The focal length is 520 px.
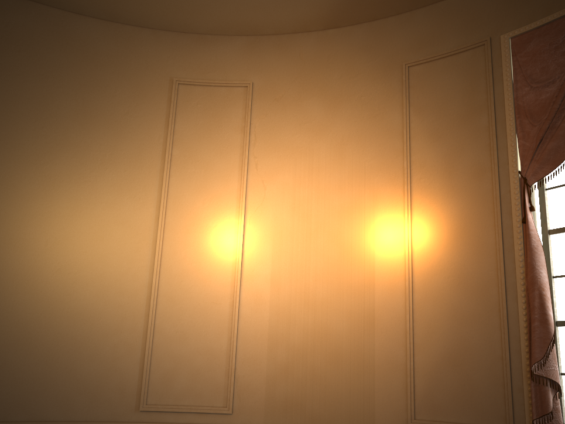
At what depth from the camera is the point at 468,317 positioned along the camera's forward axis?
3488mm

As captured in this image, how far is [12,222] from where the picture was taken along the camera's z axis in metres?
4.08

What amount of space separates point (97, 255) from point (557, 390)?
11.3ft

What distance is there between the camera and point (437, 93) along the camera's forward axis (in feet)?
13.3

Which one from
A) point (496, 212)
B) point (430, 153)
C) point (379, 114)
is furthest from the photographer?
point (379, 114)

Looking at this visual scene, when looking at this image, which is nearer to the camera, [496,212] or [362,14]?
[496,212]

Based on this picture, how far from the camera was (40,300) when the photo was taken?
13.2ft

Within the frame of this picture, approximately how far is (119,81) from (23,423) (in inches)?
112

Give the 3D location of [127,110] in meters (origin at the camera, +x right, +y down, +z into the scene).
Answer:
(-1.34, -0.87, 4.58)

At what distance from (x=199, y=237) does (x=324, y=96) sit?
5.30 feet

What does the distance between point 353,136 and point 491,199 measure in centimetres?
126

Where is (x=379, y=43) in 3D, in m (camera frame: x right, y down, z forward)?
(0.83, -1.44, 4.46)

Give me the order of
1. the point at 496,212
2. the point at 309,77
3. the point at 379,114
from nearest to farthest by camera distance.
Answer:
the point at 496,212, the point at 379,114, the point at 309,77

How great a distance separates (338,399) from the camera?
378cm

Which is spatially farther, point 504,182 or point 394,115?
point 394,115

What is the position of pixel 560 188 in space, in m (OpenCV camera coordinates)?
(1.91, -0.16, 3.51)

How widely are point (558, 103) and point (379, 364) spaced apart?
2.15 m

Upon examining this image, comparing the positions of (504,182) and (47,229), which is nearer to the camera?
(504,182)

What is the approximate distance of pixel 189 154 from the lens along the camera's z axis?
14.9 ft

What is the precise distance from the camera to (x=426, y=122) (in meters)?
4.05

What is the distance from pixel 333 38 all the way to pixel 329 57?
0.18 metres

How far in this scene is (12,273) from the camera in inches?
157

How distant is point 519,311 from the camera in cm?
328
